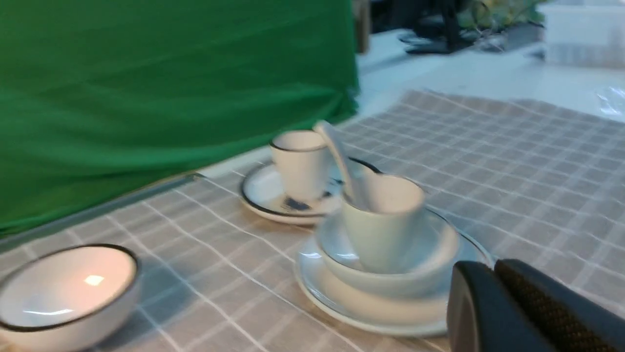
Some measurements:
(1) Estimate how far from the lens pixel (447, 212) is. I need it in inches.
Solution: 20.9 in
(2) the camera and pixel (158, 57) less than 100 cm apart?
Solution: Yep
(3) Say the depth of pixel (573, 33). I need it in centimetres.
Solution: 121.0 cm
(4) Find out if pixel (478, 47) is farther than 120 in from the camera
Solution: Nope
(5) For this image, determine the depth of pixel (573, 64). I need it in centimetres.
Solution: 123.1 cm
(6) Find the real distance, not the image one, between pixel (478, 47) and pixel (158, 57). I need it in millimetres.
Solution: 1245 mm
